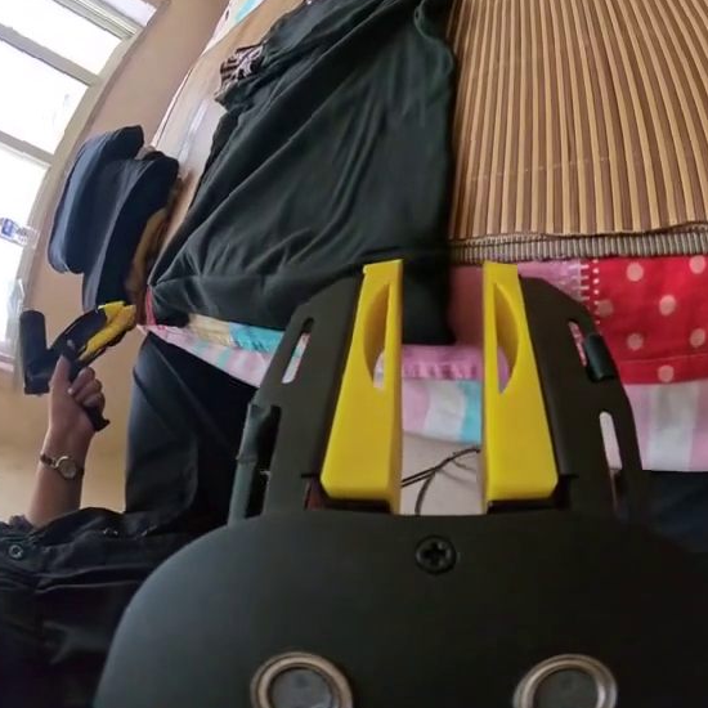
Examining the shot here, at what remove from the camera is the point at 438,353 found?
22.9 cm

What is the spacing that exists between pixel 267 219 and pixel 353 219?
0.124 m

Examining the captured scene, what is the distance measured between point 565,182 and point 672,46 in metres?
0.128

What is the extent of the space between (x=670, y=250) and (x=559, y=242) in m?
0.057

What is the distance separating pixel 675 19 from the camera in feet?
0.314

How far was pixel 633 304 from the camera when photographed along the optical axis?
0.443 ft

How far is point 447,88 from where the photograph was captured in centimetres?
21.8

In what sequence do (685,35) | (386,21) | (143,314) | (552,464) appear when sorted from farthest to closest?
(143,314) → (386,21) → (685,35) → (552,464)

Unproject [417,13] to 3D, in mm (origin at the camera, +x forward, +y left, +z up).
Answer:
(245, -45, 330)

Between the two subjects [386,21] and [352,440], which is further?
[386,21]

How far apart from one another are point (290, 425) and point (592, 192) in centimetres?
18.0

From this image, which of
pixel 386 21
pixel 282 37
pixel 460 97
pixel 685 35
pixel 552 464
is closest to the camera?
pixel 552 464

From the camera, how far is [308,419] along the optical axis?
0.079m

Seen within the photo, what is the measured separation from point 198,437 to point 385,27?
1.957 ft

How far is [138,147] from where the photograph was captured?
777 mm

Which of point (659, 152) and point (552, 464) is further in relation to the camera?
point (659, 152)

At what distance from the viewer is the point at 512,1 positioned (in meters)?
0.186

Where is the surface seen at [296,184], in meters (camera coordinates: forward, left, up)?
(0.326, 0.062, 0.161)

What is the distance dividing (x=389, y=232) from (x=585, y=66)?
0.581ft

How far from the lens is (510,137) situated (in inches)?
7.13

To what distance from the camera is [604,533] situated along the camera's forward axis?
45 mm

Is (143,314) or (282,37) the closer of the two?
(282,37)

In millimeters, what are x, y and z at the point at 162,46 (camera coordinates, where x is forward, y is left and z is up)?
(1377, 1165, 1537)
